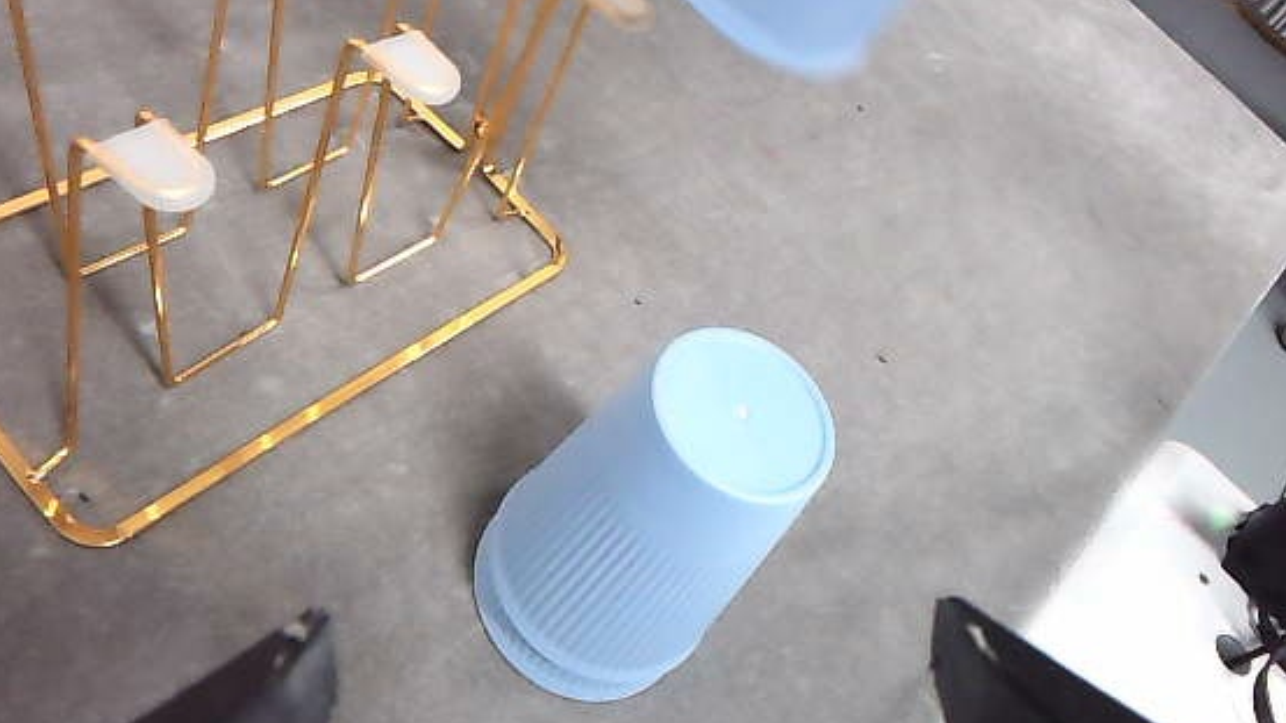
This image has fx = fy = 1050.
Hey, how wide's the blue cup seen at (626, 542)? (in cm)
7 cm.
